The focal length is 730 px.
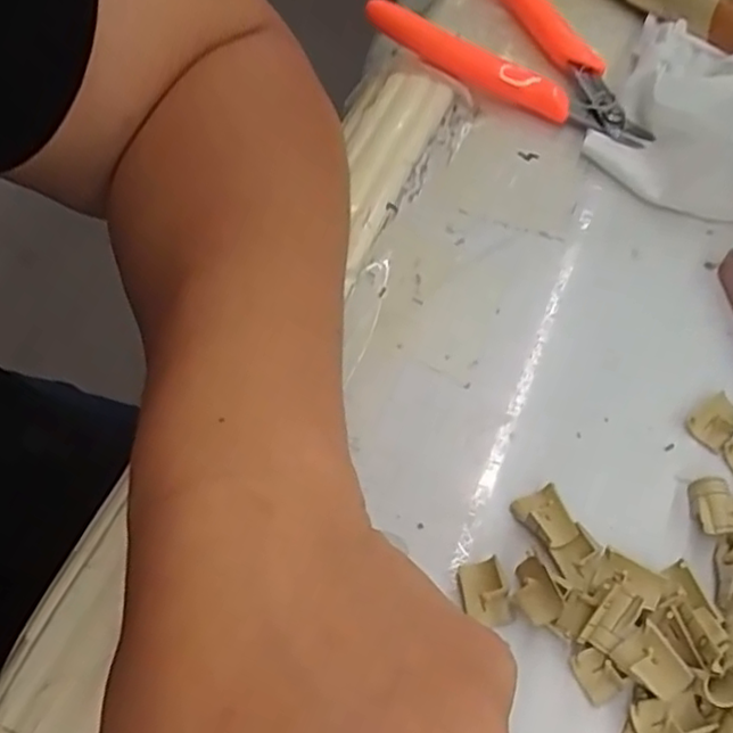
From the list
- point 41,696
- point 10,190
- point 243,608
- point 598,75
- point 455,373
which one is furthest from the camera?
point 10,190

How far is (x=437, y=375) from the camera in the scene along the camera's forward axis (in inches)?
10.01

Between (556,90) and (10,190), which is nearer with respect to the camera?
(556,90)

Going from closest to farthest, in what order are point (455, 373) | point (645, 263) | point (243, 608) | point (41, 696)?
point (243, 608)
point (41, 696)
point (455, 373)
point (645, 263)

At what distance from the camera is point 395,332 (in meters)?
0.263

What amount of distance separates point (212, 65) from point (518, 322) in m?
0.129

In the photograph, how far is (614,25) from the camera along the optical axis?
362 millimetres

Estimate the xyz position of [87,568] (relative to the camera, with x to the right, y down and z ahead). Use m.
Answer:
(-0.082, 0.060, 0.215)

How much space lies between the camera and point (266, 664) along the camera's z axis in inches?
4.85

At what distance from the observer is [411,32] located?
323mm

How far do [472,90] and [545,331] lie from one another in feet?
0.382

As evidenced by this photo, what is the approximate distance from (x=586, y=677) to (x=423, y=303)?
13.9 cm

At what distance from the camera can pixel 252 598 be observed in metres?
0.134

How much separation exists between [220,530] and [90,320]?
108.2 cm

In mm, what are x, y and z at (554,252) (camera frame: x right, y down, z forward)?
(71, -42, 280)

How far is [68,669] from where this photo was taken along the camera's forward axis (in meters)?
0.198

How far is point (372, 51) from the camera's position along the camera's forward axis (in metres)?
0.352

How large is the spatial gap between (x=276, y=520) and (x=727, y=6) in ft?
0.991

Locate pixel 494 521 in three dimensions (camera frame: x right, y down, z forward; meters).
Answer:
(0.041, 0.049, 0.226)

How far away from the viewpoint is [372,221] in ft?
0.933

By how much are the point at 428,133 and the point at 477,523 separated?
167 millimetres

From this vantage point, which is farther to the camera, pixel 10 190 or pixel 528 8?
pixel 10 190

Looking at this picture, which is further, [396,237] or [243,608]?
[396,237]
